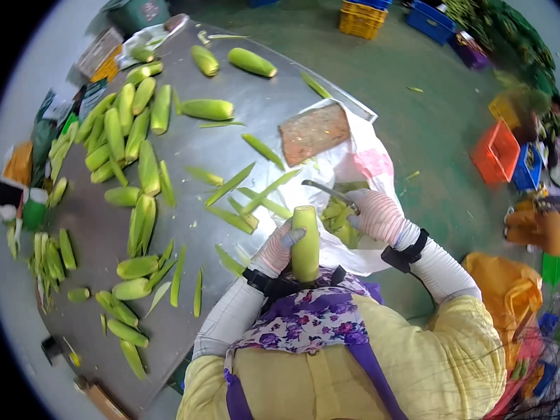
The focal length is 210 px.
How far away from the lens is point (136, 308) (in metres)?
0.585

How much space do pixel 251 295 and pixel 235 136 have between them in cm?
46.8

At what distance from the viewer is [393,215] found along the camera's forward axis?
364 millimetres

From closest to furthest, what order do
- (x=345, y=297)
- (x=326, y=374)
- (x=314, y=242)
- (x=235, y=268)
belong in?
(x=326, y=374) < (x=345, y=297) < (x=314, y=242) < (x=235, y=268)

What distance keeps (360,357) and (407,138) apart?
1.674 metres

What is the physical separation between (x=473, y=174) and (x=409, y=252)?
1.718m

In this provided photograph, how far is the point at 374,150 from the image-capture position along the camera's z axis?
1.821 ft

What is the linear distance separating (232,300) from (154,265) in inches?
14.01

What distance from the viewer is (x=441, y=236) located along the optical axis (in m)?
1.308

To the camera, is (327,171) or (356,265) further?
(356,265)

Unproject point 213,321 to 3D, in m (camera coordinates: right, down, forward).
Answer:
(-0.136, 0.216, 0.365)

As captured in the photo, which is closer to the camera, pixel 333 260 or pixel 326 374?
pixel 326 374

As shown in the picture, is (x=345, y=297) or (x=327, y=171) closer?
(x=345, y=297)

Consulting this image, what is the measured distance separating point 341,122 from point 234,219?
420mm

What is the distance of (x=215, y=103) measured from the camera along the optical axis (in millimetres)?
603

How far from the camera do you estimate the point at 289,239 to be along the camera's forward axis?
40.7cm

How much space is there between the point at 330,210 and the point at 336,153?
22.3 centimetres

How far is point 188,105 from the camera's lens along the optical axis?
2.088ft

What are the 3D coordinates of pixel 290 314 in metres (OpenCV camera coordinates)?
(0.013, 0.163, 0.307)

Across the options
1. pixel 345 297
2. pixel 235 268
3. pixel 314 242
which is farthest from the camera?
pixel 235 268

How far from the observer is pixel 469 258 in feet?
3.690

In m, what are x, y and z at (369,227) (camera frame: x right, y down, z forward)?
(0.168, 0.034, 0.379)

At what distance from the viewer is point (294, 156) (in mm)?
571
